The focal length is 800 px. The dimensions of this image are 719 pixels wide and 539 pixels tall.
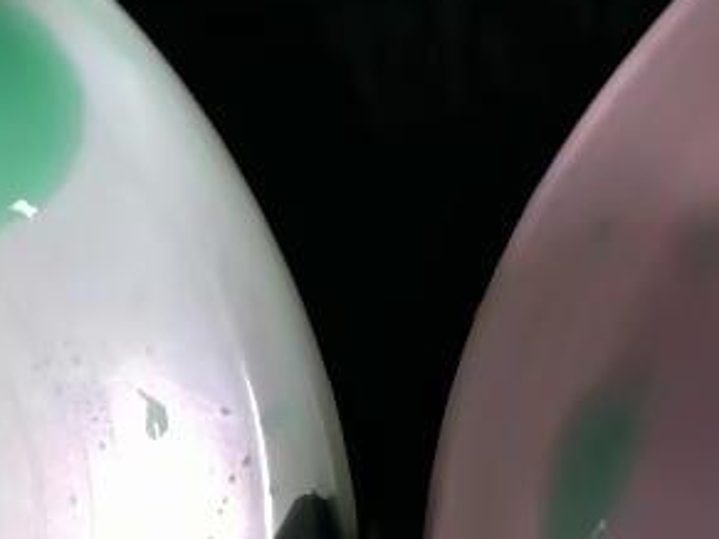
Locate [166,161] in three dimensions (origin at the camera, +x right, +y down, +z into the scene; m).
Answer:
(-0.025, -0.014, 0.105)

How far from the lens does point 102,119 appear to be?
0.346 ft

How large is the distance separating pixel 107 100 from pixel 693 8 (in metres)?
0.072

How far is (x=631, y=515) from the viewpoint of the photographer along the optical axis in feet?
0.324

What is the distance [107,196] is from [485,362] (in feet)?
0.179

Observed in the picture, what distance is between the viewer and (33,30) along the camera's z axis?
0.105m

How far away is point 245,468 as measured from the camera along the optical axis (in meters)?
0.106

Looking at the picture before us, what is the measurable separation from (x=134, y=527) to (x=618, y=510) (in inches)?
2.52

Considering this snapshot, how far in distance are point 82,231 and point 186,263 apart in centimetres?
1.6

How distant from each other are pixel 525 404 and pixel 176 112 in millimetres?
57

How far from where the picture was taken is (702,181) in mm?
93

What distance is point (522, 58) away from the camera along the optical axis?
0.307ft

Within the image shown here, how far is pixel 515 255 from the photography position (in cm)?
9.5

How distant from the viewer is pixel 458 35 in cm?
9.4

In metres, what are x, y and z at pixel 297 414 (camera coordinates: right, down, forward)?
(-0.008, 0.019, 0.104)

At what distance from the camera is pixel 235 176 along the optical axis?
0.104 m

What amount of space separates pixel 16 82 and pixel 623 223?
0.265 ft

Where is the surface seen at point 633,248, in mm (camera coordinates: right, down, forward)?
(32, -2, 95)
